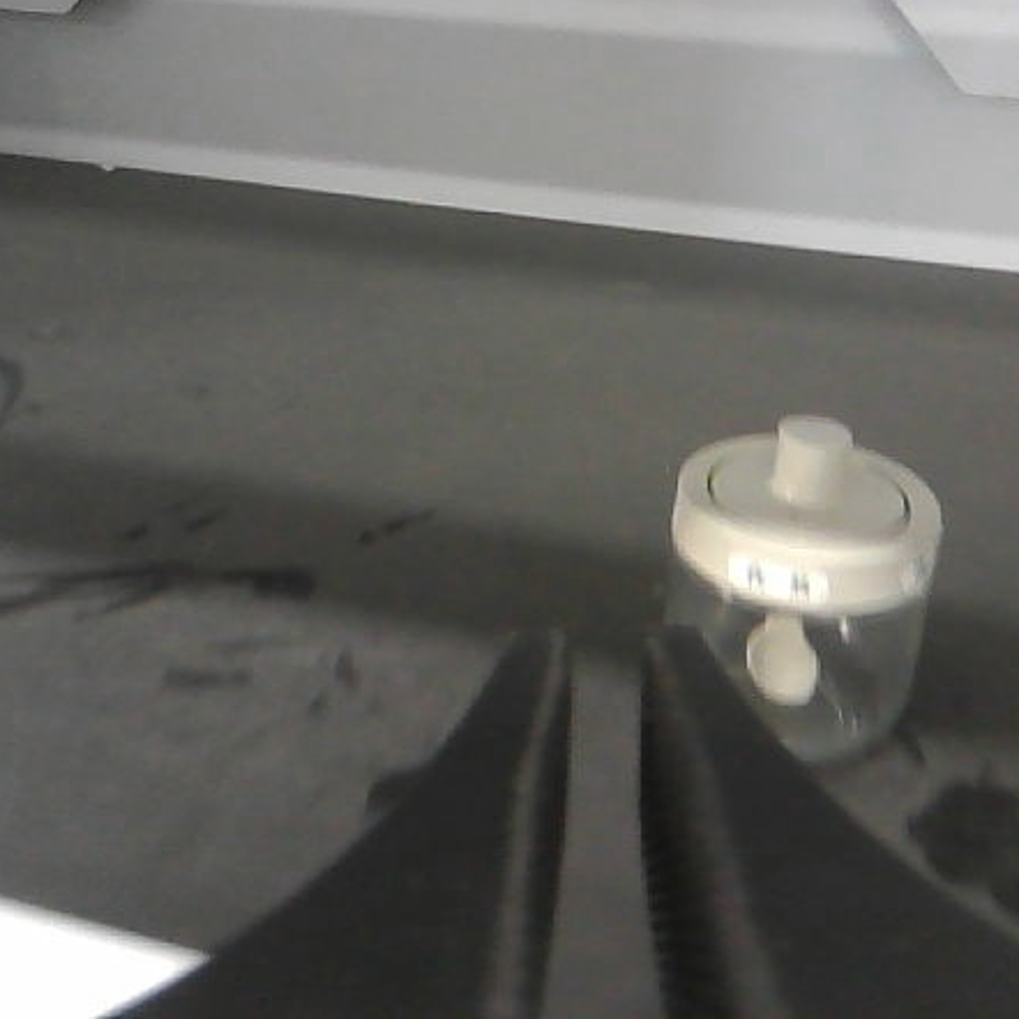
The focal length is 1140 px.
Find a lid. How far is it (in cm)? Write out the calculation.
Pixel: (801, 522)
Edge pixels: (674, 516), (939, 516)
Apparent size = 939 - 674 = 265 px
Physical size ≈ 8.3 cm
Depth = focal length × physical size / apparent size = 1140 × 8.3 / 265 = 35.7 cm
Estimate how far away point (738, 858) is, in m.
0.074
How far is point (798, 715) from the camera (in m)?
0.369
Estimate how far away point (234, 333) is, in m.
0.678
